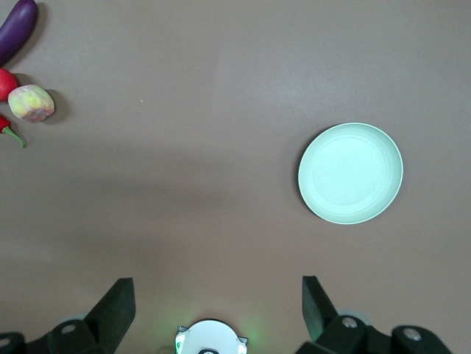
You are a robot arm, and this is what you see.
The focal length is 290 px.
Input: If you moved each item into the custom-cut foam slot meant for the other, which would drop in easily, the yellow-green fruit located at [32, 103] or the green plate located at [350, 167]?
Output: the yellow-green fruit
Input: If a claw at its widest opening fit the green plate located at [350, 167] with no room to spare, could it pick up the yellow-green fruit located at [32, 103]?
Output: yes
